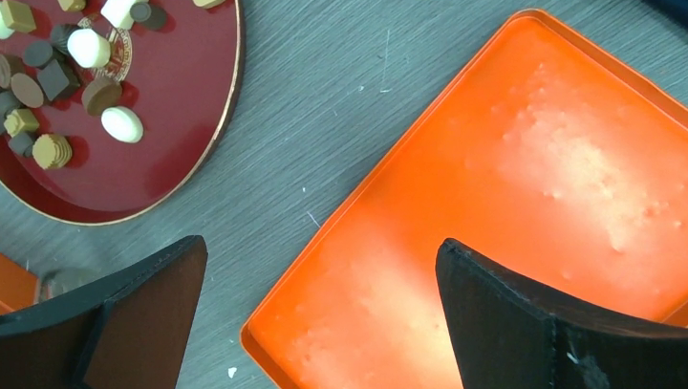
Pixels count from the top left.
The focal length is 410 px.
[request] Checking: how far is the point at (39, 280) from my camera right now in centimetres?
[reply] 39.2 cm.
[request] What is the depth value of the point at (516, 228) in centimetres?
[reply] 28.6 cm.
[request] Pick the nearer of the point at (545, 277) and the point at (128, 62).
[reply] The point at (545, 277).
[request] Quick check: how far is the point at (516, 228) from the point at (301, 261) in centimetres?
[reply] 15.8 cm.
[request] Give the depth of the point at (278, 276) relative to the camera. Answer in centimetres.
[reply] 33.1 cm.
